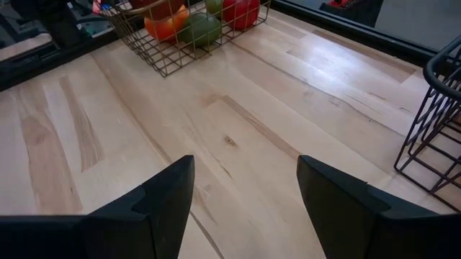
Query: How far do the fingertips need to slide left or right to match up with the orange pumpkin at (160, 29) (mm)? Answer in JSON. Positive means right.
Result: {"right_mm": -135}
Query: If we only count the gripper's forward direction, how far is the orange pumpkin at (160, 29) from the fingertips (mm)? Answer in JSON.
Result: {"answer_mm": 359}
